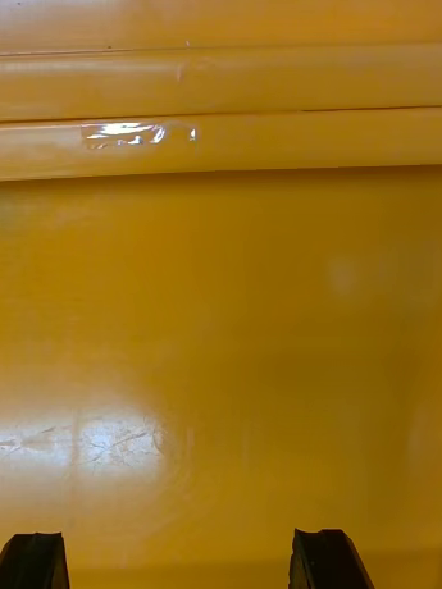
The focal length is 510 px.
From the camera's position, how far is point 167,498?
0.863 feet

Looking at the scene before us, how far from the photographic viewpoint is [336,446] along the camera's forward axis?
26.2cm

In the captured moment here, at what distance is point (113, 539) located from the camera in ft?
0.887

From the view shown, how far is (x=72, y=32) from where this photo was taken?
0.181 meters

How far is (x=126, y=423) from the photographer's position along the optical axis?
0.243 meters

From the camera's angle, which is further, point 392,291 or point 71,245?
point 392,291

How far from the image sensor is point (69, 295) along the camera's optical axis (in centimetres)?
21.7

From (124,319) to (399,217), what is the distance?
126 mm

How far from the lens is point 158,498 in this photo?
26.3 centimetres

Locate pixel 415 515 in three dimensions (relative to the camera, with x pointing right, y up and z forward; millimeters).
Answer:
(109, -124, 285)

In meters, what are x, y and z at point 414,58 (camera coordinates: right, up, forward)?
(0.050, 0.061, 0.136)

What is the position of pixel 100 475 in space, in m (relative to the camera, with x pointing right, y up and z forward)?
(-0.062, -0.094, 0.254)

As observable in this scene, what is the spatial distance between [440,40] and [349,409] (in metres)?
0.164

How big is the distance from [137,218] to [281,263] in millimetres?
65

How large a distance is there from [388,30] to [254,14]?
51 millimetres

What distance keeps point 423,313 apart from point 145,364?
13.0 centimetres

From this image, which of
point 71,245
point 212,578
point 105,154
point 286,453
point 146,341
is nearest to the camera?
point 105,154

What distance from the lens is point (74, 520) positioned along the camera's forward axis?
263 mm

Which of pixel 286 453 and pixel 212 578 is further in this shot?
pixel 212 578

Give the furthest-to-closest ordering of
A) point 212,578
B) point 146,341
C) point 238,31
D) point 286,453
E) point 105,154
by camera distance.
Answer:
point 212,578 > point 286,453 > point 146,341 > point 238,31 > point 105,154

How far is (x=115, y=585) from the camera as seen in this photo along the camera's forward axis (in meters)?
0.283

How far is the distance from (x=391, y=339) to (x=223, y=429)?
0.300 ft
